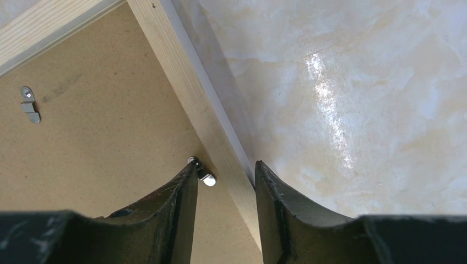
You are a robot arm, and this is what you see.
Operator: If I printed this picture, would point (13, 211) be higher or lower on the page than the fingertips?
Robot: lower
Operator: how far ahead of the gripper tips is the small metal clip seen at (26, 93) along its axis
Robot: 3.0 centimeters
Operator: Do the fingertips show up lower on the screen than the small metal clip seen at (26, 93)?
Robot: yes
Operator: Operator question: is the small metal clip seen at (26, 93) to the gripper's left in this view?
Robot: yes
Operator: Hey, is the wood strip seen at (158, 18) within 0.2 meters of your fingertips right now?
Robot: yes
